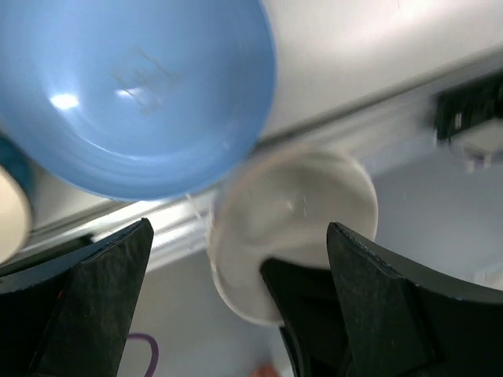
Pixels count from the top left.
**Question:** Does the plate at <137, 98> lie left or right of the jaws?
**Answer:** left

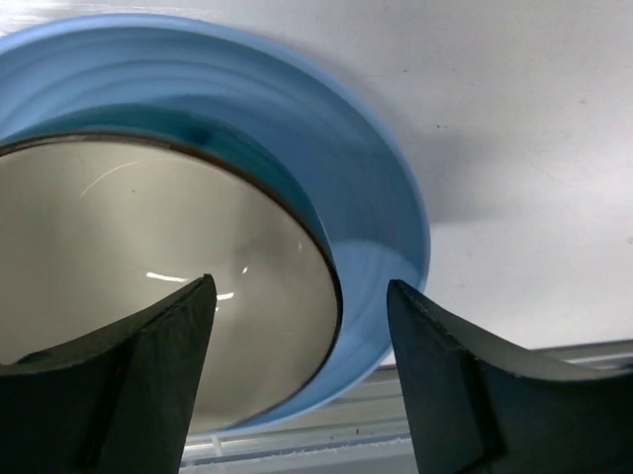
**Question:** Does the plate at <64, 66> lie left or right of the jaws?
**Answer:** left

